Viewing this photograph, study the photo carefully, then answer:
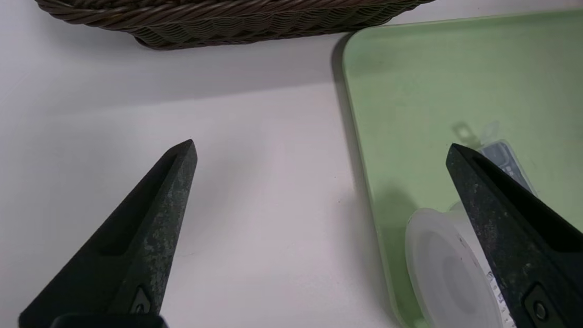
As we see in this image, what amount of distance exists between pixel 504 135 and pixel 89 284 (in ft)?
1.100

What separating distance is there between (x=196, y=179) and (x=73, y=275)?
0.211 meters

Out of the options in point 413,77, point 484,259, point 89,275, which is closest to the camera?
point 89,275

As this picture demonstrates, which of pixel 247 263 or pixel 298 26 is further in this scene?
pixel 298 26

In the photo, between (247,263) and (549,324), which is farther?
(247,263)

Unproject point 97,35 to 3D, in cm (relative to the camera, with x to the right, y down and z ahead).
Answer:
(-17.3, -11.5, 29.9)

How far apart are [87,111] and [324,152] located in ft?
0.664

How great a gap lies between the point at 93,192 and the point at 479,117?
13.31 inches

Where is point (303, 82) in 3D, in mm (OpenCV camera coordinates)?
(10, -73, 302)

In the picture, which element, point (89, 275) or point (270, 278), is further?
point (270, 278)

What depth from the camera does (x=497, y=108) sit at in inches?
12.15

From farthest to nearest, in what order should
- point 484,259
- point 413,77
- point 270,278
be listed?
point 413,77 > point 270,278 > point 484,259

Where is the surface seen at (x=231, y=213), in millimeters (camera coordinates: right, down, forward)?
(-48, 40, 273)

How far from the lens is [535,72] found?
320mm

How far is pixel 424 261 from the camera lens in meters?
0.244

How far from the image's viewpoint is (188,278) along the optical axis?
25.9 cm

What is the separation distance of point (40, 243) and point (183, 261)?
0.110m

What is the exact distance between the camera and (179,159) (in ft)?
0.356

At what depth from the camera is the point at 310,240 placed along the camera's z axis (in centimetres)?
27.2

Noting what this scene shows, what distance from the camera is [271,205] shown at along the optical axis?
276mm

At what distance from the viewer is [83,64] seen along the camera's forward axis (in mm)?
292

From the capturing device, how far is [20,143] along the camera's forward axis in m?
0.273

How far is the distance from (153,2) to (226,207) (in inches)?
6.04
